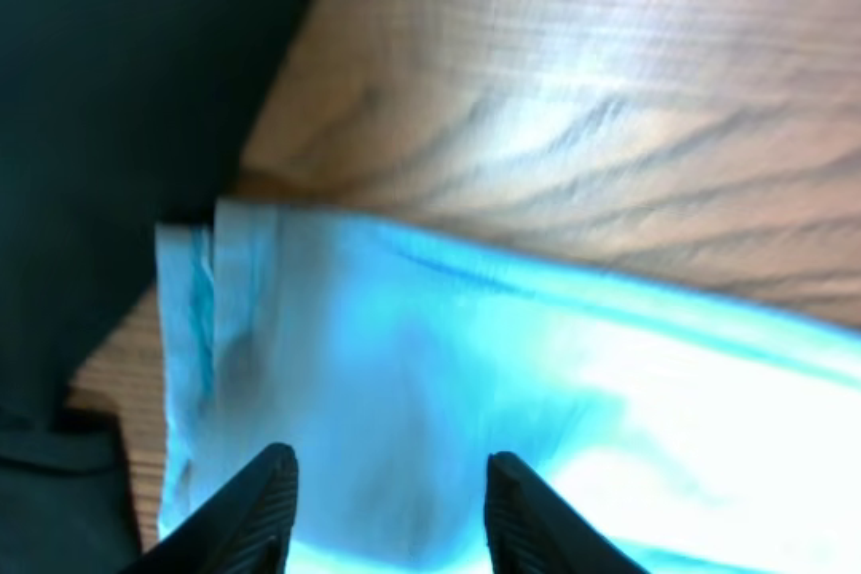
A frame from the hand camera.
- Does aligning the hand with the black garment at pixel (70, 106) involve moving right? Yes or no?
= No
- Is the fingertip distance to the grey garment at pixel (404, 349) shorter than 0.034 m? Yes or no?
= No
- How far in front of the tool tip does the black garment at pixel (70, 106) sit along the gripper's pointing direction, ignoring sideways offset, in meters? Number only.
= 0.060
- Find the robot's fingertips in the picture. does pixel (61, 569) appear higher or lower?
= Lower
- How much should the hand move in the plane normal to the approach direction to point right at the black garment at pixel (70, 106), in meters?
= 0.077 left, 0.057 up
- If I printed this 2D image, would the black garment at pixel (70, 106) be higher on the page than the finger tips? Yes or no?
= Yes
